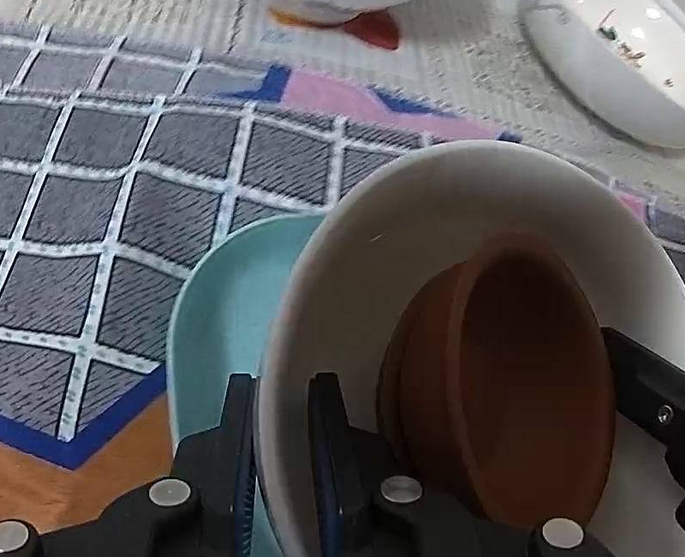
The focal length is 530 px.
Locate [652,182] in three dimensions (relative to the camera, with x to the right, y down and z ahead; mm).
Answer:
(211, -61, 308)

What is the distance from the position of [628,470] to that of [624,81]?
0.230 meters

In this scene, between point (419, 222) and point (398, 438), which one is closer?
point (398, 438)

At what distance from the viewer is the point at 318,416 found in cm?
9.6

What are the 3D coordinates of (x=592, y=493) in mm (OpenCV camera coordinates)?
(63, 53, 113)

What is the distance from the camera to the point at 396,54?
29.5 cm

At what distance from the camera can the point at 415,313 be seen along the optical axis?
0.105 m

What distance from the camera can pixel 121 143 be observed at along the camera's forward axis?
0.208m

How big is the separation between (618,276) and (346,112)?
0.506ft

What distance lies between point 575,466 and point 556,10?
10.58 inches

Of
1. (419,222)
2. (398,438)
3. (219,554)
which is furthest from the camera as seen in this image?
(419,222)

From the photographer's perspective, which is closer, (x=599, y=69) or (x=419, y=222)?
(x=419, y=222)

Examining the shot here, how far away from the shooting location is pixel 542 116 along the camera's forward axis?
0.310 meters

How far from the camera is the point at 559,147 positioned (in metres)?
0.300

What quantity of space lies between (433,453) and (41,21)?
0.287m

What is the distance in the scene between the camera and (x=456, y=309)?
95 millimetres

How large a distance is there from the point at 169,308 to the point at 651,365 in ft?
0.512

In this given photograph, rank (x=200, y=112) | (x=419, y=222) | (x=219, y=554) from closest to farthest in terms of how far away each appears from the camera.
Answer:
(x=219, y=554), (x=419, y=222), (x=200, y=112)

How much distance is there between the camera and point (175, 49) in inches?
9.52

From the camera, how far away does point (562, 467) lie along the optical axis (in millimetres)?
118

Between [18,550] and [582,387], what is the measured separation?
128 millimetres

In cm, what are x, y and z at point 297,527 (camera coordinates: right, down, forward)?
(-0.7, 4.3, 8.4)
